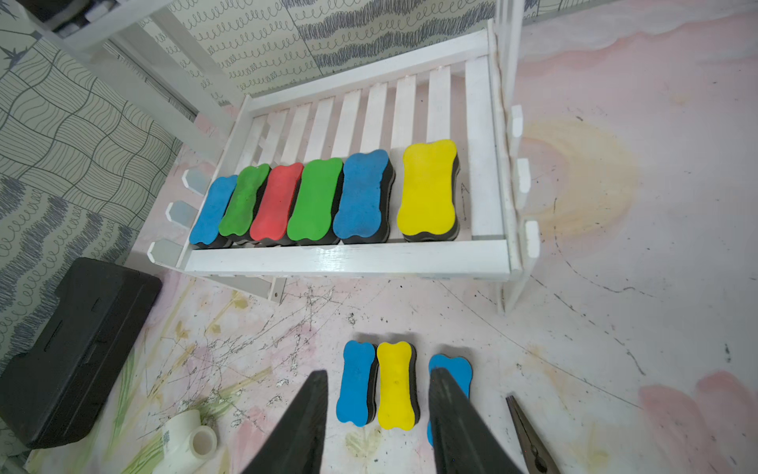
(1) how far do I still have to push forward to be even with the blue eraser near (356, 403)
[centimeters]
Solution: 10.2
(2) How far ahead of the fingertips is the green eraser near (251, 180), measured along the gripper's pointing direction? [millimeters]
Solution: 179
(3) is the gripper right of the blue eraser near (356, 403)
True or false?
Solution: true
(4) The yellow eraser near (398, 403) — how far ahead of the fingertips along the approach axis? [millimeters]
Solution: 94
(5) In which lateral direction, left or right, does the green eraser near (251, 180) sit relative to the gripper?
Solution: left
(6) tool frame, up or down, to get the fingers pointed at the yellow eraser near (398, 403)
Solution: down
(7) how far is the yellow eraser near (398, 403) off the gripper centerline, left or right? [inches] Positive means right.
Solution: 0.8
